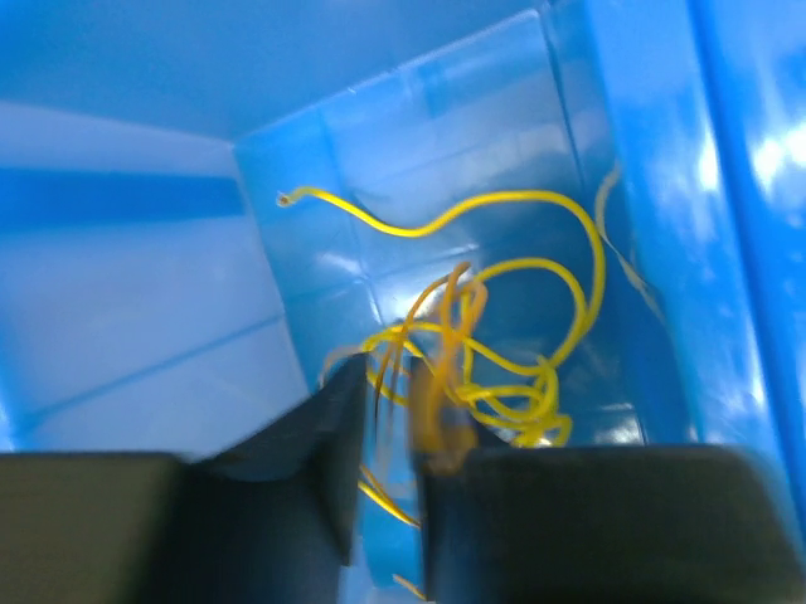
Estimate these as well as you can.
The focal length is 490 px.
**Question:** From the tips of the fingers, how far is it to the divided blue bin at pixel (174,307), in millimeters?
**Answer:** 68 millimeters

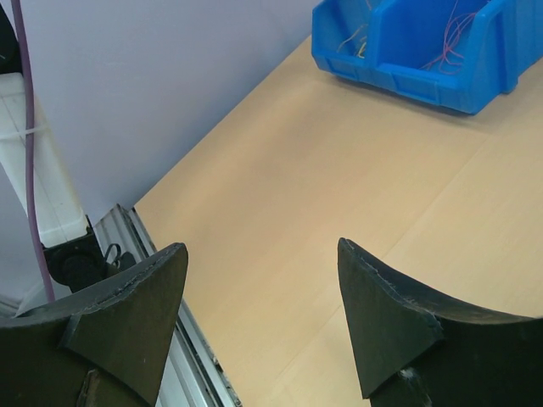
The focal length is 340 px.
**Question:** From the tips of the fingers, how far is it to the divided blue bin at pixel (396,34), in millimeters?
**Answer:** 411 millimeters

